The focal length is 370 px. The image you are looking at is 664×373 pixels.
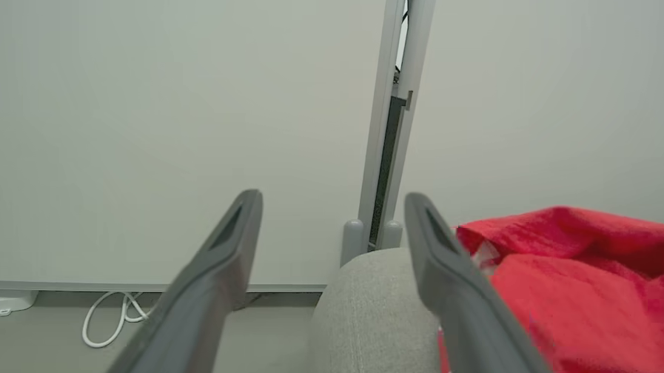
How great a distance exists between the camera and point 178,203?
0.67m

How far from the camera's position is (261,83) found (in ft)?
1.96

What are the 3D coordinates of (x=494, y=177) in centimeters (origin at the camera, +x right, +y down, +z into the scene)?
(32.0, -1.6, 71.2)

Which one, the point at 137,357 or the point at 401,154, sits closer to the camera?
the point at 137,357

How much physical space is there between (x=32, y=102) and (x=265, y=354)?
0.60 m

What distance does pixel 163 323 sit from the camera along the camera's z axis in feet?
0.22

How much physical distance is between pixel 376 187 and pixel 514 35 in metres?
0.35

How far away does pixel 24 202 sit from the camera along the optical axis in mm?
643

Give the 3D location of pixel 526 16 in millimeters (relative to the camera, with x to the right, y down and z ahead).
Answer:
(318, -279, 582)

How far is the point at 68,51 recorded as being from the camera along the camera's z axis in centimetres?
54.9

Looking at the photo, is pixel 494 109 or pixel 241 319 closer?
pixel 494 109

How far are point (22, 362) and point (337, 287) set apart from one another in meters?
0.64

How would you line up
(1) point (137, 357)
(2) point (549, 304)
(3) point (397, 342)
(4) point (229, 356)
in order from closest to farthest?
(1) point (137, 357) < (2) point (549, 304) < (3) point (397, 342) < (4) point (229, 356)

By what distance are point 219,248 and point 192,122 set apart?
22.93 inches

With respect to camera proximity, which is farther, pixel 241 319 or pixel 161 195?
pixel 241 319

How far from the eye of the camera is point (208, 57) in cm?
57.3

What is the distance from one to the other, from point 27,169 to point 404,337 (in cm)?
68.5

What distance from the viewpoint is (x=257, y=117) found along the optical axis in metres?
0.62

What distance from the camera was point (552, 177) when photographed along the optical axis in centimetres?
71.7

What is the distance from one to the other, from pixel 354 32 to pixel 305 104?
0.14m

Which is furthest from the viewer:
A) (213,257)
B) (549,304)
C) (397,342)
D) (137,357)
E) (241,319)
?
(241,319)

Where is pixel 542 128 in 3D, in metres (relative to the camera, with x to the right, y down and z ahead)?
(0.392, -0.109, 0.669)

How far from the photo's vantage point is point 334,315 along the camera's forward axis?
386 millimetres
